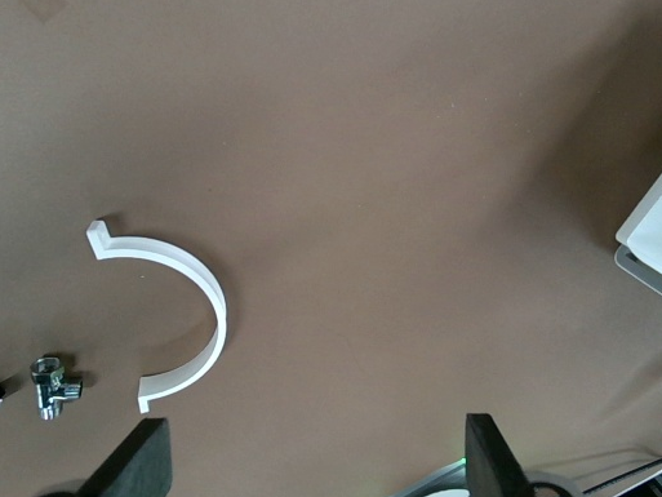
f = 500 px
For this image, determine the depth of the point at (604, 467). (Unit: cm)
69.5 cm
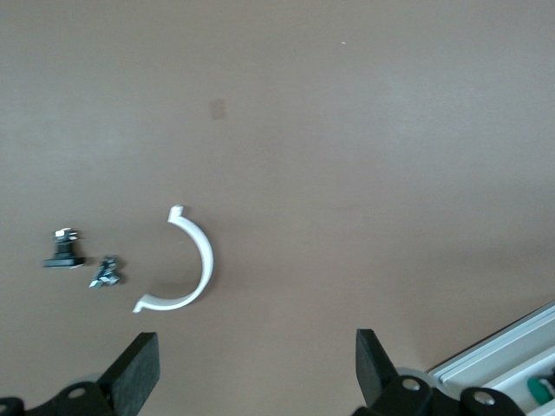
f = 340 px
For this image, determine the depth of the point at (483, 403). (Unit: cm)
9.3 cm
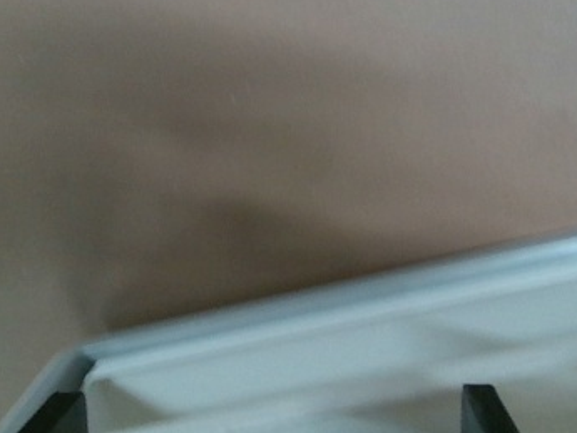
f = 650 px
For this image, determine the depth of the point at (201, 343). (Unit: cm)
29.4 cm
